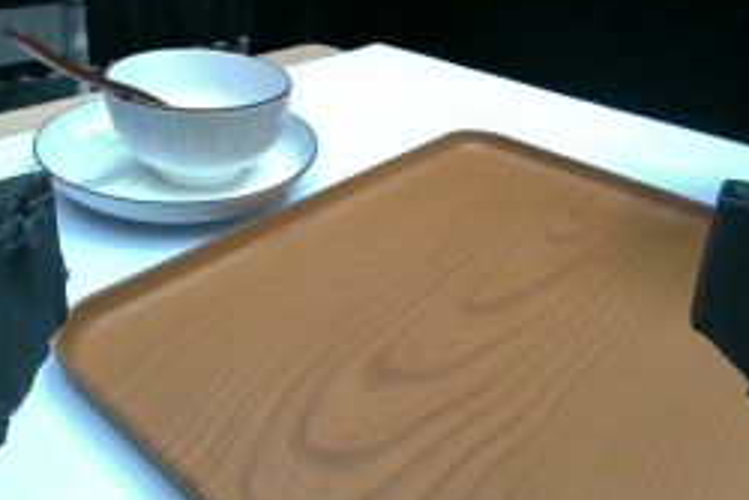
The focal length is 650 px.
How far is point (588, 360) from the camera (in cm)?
29.9
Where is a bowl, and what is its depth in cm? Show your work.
Location: (196, 139)
Edge pixels: (112, 116), (283, 116)
Size in the image = 283 − 112 = 171 px
Real size ≈ 9.9 cm
Depth = focal length × real size / size in the image = 650 × 9.9 / 171 = 37.6 cm
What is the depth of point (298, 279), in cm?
34.0
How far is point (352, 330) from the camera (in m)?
0.30
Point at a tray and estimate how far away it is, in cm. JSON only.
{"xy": [411, 363], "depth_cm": 28.9}
